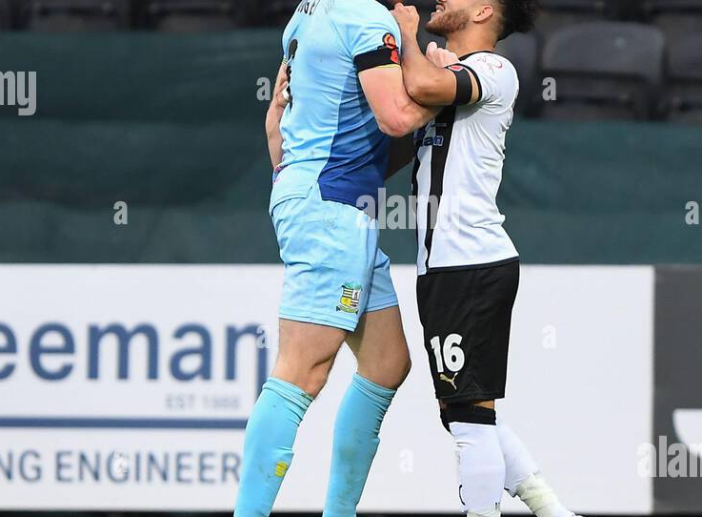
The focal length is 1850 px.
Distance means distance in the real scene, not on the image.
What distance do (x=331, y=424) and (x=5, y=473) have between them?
1.52 m

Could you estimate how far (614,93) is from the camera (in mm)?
9961

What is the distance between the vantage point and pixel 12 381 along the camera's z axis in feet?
28.2

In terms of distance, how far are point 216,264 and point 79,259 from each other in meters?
0.67

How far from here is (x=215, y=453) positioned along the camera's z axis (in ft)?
27.9

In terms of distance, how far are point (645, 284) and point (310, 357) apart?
2.98 metres

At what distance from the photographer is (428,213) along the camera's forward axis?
622 cm

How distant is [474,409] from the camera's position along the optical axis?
611 centimetres

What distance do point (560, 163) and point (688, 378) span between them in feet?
3.96

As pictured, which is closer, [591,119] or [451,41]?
[451,41]

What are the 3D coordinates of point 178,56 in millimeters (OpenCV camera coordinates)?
(-890, -1040, 9571)

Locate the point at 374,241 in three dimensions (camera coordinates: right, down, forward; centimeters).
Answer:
(8, -6, 610)

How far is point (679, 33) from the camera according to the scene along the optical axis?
411 inches

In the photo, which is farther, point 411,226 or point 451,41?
point 411,226

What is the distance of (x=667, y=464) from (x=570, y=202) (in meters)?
1.33

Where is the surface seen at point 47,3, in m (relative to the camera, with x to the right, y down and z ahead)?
(-1.82, -1.53, 11.13)

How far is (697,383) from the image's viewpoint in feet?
27.7

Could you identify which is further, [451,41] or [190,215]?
[190,215]

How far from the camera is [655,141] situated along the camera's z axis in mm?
8834

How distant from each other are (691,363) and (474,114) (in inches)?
107

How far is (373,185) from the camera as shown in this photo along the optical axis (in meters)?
6.17
